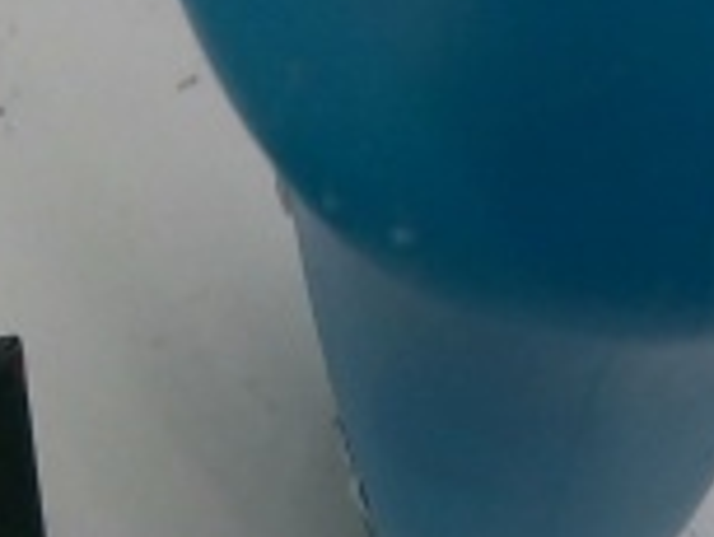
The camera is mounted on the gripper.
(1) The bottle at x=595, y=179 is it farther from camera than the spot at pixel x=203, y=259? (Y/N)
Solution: N
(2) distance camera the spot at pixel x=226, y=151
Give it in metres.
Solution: Somewhere near 0.218 m.
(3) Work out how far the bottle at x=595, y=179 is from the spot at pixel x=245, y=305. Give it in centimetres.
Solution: Roughly 16.6 cm.
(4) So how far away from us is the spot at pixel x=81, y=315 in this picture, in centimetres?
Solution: Around 20.4 cm.
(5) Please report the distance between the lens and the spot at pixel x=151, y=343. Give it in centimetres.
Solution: It's roughly 20.0 cm from the lens.
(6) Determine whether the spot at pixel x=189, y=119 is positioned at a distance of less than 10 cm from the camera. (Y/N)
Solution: N
